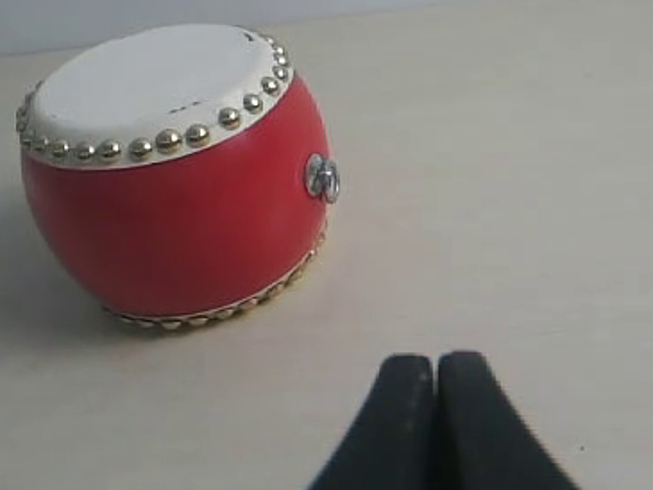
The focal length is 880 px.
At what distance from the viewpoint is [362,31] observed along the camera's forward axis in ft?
2.096

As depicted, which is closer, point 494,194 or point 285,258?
point 285,258

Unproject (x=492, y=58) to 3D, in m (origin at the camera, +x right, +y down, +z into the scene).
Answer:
(0.109, -0.123, 0.567)

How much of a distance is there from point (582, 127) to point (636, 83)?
0.190 feet

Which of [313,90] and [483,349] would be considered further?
[313,90]

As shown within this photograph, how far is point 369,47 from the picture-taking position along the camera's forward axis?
2.019 ft

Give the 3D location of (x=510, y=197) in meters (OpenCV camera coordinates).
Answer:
(0.095, -0.024, 0.446)

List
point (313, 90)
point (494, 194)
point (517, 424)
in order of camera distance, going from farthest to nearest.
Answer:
point (313, 90)
point (494, 194)
point (517, 424)

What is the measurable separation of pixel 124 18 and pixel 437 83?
27.3cm

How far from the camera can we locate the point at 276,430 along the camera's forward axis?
14.23 inches

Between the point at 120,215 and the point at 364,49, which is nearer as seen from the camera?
the point at 120,215

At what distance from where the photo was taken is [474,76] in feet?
1.821

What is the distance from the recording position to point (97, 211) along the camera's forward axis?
0.368 metres

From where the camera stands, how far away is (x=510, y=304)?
387 millimetres

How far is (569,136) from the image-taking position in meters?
0.479

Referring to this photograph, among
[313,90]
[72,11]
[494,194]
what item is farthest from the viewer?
[72,11]

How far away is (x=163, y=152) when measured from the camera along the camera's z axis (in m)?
0.355

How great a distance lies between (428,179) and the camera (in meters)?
0.474

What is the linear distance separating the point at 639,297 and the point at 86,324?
0.256 m

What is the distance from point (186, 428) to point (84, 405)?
52mm

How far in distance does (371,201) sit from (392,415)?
37.4cm

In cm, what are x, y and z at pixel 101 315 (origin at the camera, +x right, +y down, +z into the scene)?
(-10.6, 3.3, 44.1)

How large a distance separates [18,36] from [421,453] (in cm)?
69.3
